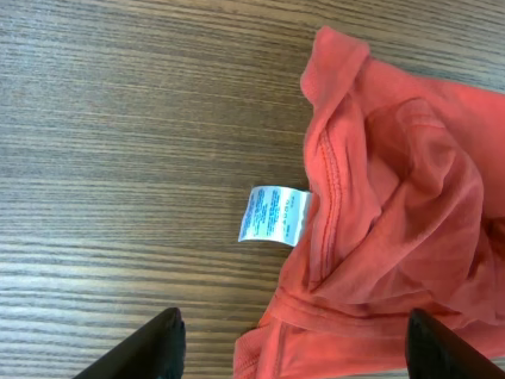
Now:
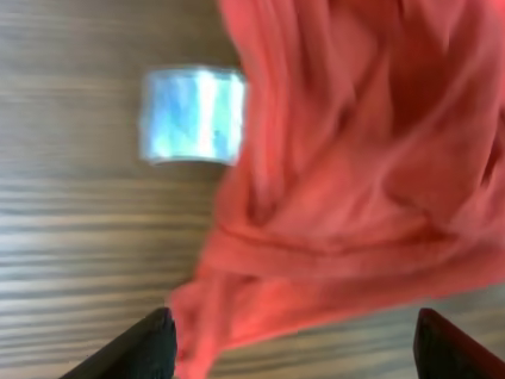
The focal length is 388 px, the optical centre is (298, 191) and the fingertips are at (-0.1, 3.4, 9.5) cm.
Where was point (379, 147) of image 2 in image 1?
[396, 246]
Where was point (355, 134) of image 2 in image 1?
[380, 236]
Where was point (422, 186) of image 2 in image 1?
[427, 275]
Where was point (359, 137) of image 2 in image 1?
[383, 238]
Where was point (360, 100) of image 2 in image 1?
[384, 215]
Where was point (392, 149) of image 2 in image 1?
[405, 248]
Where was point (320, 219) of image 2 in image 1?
[354, 291]
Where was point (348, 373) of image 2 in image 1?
out of view
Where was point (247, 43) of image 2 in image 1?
[315, 176]
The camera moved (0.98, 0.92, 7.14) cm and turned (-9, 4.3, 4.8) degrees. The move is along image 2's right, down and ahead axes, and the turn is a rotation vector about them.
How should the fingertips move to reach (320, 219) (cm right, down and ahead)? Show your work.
Same point in image 1: (354, 291)
Lens distortion: small
Without the rotation = (354, 291) rotated by (9, -4.3, -4.8) degrees = (329, 224)
Parallax in x = 329 − 320 = 9 px, too small to triangulate
Estimated depth ≈ 17.0 cm
Right of the camera = (x − centre x) × depth ÷ focal length = (320 − 298) × 17.0 ÷ 388 = 1.0 cm
Down from the camera = (y − centre y) × depth ÷ focal length = (219 − 191) × 17.0 ÷ 388 = 1.2 cm
From the fingertips = (right, down, depth) − fingertips = (1.0, 1.2, 17.0) − (-0.1, 3.4, 9.5) = (1.1, -2.2, 7.5) cm
If I closed now, would that point be between the fingertips? no
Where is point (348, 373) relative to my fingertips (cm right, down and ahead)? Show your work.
Same point in image 1: out of view, so can't triangulate
Estimated depth ≈ 24.6 cm
Right of the camera ≈ 3.2 cm
Down from the camera ≈ 11.7 cm
From the fingertips = (right, down, depth) − fingertips = (3.2, 11.7, 24.6) − (-0.1, 3.4, 9.5) = (3.3, 8.3, 15.1) cm
If I closed now, would that point be between the fingertips? no
